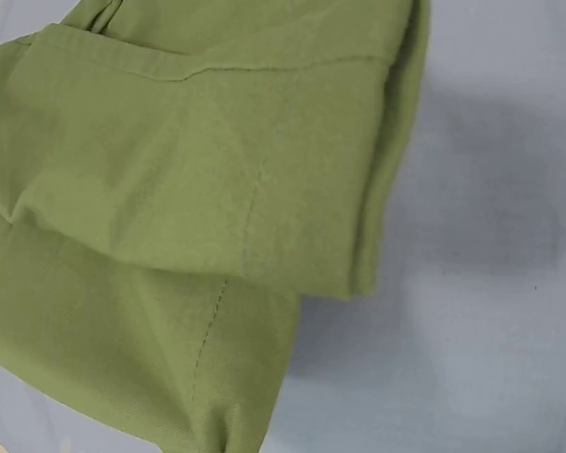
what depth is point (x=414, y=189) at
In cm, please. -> 10.4cm
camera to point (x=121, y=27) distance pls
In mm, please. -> 173mm
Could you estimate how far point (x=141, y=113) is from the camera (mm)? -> 145mm
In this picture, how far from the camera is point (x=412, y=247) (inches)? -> 4.0in
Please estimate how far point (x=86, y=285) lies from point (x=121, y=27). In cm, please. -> 14.0cm
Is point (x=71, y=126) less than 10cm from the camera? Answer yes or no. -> no
